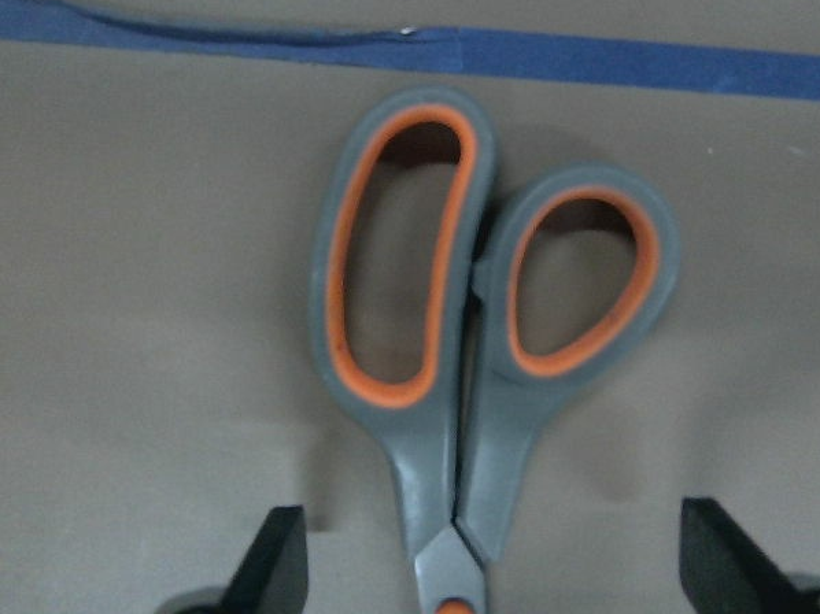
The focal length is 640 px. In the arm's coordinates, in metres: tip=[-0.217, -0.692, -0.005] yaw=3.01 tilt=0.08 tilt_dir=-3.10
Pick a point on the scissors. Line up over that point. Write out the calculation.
Scissors: pixel (455, 500)
Spot straight below the gripper: (489, 516)
Error right in the picture ~ -0.009 m
Error up in the picture ~ 0.010 m
Picture right, in the arm's axes = (cos(yaw), sin(yaw)) = (cos(3.01), sin(3.01)) = (-0.991, 0.131)
Picture up, in the arm's axes = (-sin(yaw), cos(yaw)) = (-0.131, -0.991)
Move = error right * picture right + error up * picture up = -0.009 * (-0.991, 0.131) + 0.010 * (-0.131, -0.991) = (0.008, -0.011) m
Goal = tip + move = (-0.217, -0.692) + (0.008, -0.011) = (-0.209, -0.703) m
Length of the move = sqrt(0.008**2 + (-0.011)**2) = 0.014 m
Lined up before the move (within 0.02 m)? 0.014 < 0.02, so yes
